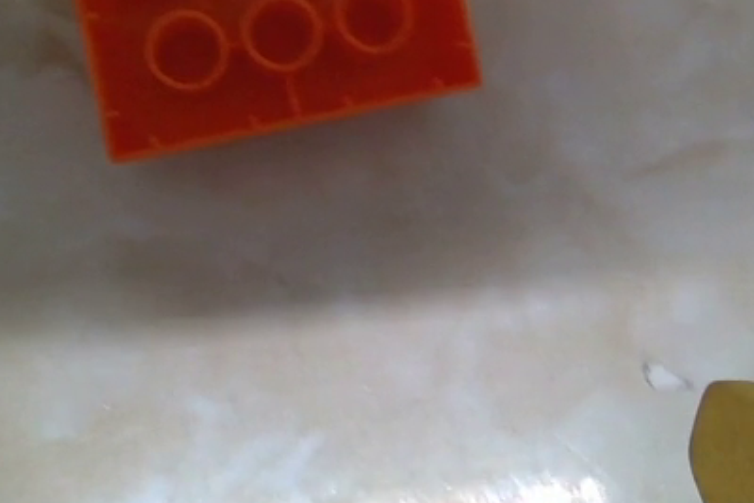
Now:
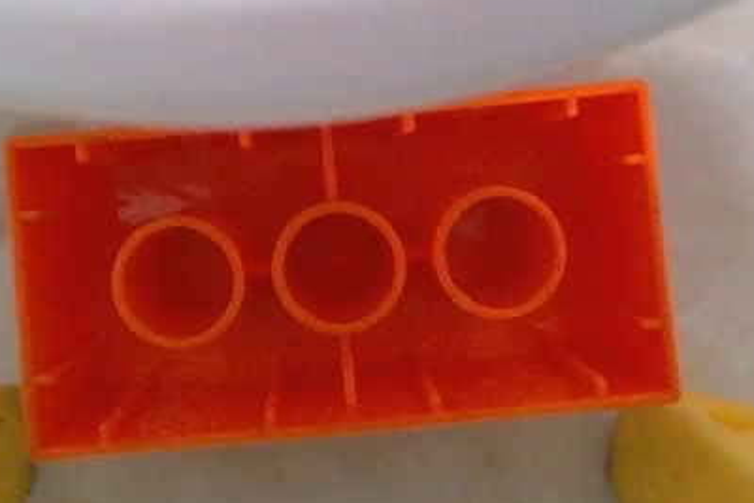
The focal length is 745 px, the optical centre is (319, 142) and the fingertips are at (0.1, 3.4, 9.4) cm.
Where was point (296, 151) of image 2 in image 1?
out of view
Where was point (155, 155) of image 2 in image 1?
out of view
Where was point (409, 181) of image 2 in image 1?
out of view
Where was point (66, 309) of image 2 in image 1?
[120, 74]
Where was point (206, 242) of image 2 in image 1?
[201, 24]
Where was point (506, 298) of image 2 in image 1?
[381, 40]
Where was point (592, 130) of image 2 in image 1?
out of view
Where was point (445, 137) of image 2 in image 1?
out of view
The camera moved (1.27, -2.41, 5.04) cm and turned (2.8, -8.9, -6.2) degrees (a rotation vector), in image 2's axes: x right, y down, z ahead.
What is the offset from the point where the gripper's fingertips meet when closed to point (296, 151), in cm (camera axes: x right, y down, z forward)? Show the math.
In image 1: out of view, so can't triangulate
Depth ~ 8.2 cm
Right of the camera = (x - centre x) * depth / focal length = (296 - 319) * 8.2 / 745 = -0.3 cm
Down from the camera = (y - centre y) * depth / focal length = (151 - 142) * 8.2 / 745 = 0.1 cm
Offset = (right, down, depth) - fingertips = (-0.3, 0.1, 8.2) - (0.1, 3.4, 9.4) = (-0.4, -3.3, -1.2) cm
If I closed now, would that point be between the fingertips? no
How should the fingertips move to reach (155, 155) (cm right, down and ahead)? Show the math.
In image 1: out of view, so can't triangulate
Depth ~ 8.2 cm
Right of the camera = (x - centre x) * depth / focal length = (155 - 319) * 8.2 / 745 = -1.8 cm
Down from the camera = (y - centre y) * depth / focal length = (155 - 142) * 8.2 / 745 = 0.1 cm
Offset = (right, down, depth) - fingertips = (-1.8, 0.1, 8.2) - (0.1, 3.4, 9.4) = (-1.9, -3.3, -1.2) cm
If I closed now, would that point be between the fingertips? no
